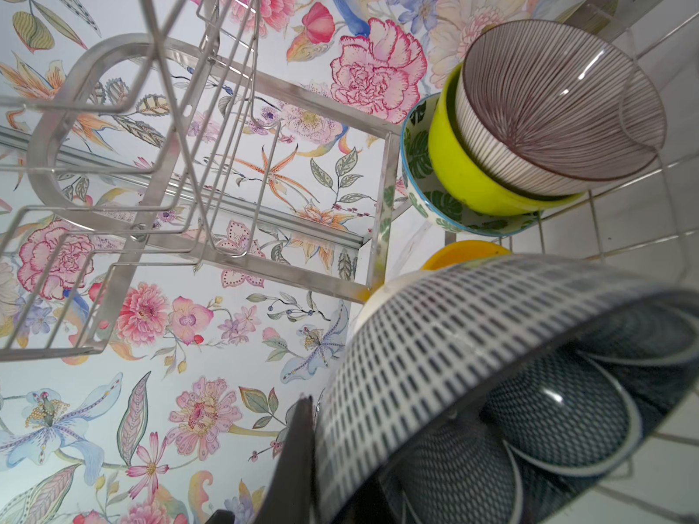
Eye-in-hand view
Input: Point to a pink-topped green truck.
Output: I can't answer that: there isn't a pink-topped green truck in the photo.
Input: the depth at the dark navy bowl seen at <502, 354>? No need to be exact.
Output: Its depth is about 0.05 m.
